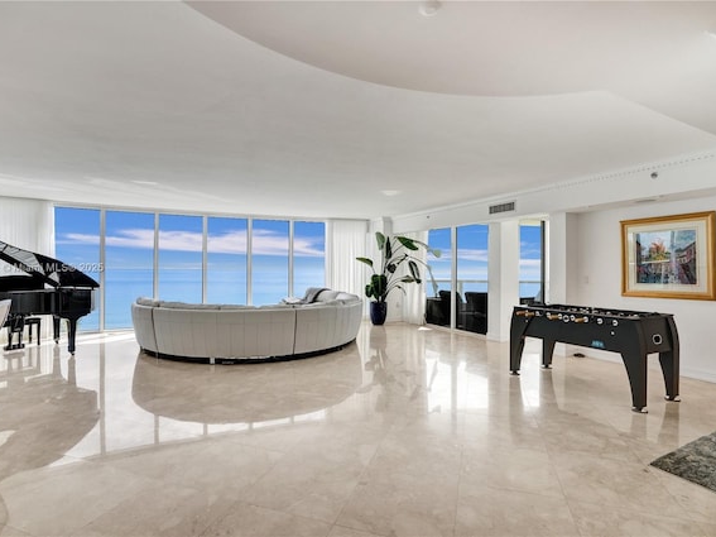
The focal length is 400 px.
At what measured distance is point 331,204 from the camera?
7867 millimetres

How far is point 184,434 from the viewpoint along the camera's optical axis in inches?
122

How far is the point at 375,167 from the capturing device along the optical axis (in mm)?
5013

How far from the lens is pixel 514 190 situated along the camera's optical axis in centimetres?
647

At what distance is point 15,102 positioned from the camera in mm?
2988

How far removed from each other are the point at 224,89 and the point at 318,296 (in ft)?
18.9

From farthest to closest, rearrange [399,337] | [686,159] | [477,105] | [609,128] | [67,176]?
[399,337] → [67,176] → [686,159] → [609,128] → [477,105]

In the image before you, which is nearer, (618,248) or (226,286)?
(618,248)

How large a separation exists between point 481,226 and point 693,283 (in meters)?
3.70

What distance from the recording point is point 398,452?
9.28 ft

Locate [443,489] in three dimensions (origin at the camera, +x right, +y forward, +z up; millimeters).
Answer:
(497, 2372, -1286)

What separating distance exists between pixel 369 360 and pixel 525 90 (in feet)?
13.9

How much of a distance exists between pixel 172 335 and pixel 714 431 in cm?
570

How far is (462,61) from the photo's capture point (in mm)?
1941

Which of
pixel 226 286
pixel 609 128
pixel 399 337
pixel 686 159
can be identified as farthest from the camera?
pixel 226 286

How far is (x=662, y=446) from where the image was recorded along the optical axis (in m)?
3.02

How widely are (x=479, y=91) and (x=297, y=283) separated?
882 cm

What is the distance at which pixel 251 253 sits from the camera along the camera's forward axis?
31.2ft

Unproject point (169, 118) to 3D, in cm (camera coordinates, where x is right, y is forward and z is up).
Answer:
(-157, 333, 125)

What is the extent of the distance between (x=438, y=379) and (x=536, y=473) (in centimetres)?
217

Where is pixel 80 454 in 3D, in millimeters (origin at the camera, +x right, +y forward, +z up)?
(-1910, 2724, -1275)

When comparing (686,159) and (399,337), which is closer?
(686,159)

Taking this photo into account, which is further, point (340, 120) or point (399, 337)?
point (399, 337)
